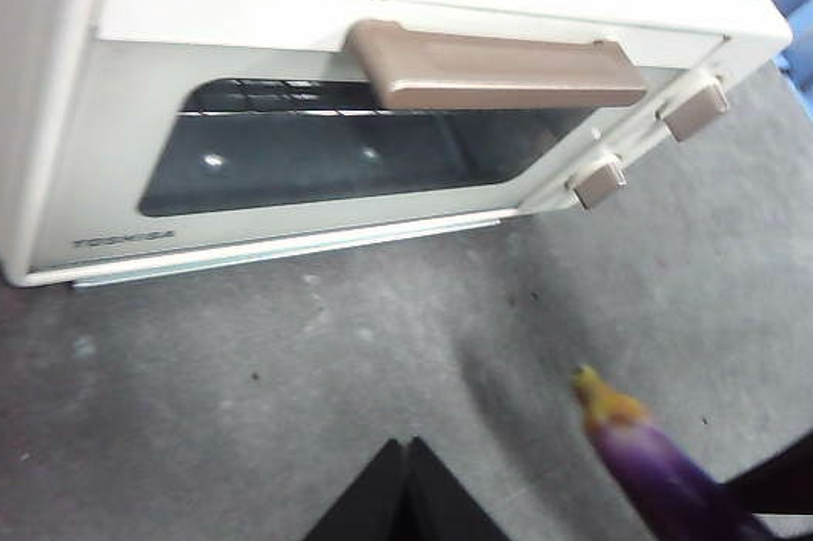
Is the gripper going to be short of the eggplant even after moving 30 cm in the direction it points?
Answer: No
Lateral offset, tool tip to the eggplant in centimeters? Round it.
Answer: Right: 11 cm
